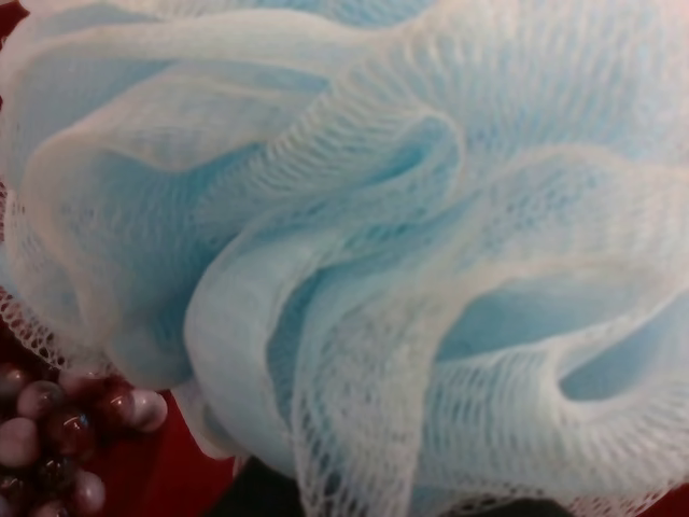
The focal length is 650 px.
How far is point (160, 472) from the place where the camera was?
0.312 metres

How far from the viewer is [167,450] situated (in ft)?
1.045

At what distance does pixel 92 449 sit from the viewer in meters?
0.273

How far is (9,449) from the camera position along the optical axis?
0.254 m

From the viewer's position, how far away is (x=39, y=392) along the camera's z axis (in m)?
0.274

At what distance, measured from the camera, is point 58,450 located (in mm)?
260
